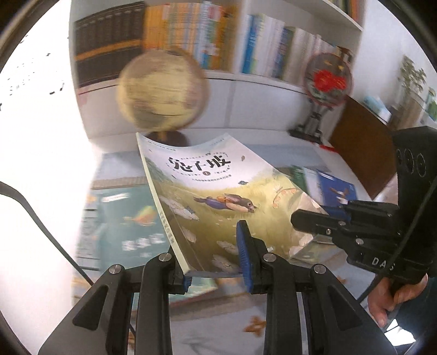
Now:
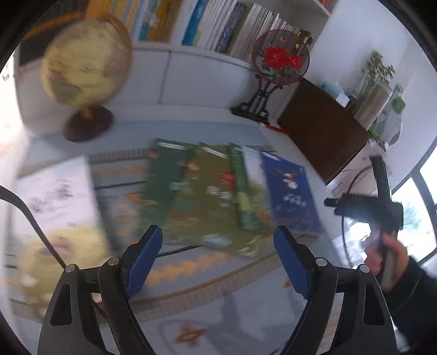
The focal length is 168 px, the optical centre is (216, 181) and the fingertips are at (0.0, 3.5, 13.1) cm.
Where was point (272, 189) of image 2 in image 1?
[328, 207]
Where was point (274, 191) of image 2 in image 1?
[329, 209]
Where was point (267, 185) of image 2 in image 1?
[324, 203]
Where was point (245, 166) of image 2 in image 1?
[307, 187]
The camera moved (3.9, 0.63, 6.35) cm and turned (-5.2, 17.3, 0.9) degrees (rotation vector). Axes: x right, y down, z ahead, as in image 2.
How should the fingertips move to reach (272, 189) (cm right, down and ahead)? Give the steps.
Match in image 1: (328, 207)
Lens distortion: too large to triangulate
Depth ≈ 35.5 cm
Right of the camera ≈ 12.4 cm
Down from the camera ≈ 1.6 cm
Offset = (right, down, depth) − fingertips = (12.4, 1.6, 35.5) − (0.0, 3.5, 13.1) = (12.4, -1.9, 22.4) cm
If I closed now, would that point be between the fingertips? no
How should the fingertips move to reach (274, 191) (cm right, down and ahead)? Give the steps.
Match in image 1: (329, 209)
Lens distortion: too large to triangulate
Depth ≈ 35.1 cm
Right of the camera ≈ 12.5 cm
Down from the camera ≈ 2.2 cm
Offset = (right, down, depth) − fingertips = (12.5, 2.2, 35.1) − (0.0, 3.5, 13.1) = (12.5, -1.3, 22.0) cm
If I closed now, would that point be between the fingertips? no
